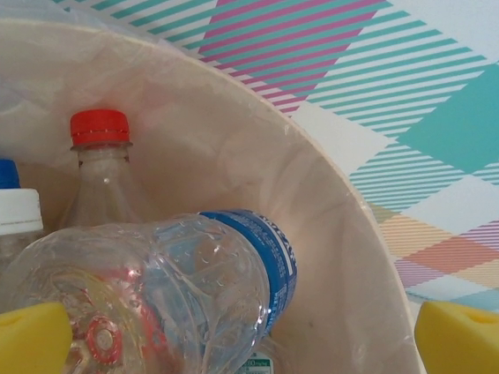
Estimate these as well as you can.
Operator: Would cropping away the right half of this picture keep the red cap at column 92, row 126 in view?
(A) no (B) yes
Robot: (B) yes
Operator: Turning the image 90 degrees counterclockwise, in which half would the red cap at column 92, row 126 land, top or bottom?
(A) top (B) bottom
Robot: (B) bottom
